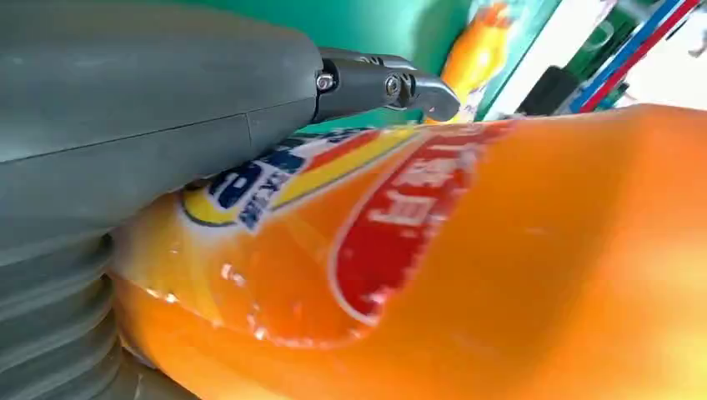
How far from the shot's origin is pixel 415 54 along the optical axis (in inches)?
17.02

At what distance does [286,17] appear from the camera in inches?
10.58

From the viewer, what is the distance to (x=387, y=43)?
379 millimetres
